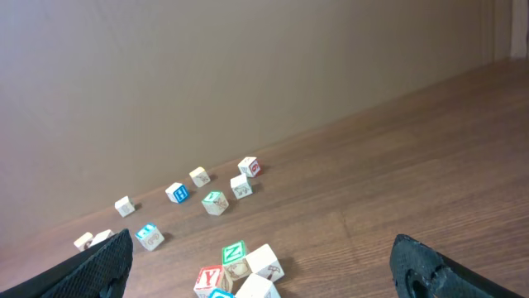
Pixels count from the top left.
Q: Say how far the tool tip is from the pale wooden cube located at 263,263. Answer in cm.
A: 22.4 centimeters
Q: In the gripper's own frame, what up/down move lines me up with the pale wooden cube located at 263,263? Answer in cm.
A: down by 16.9 centimeters
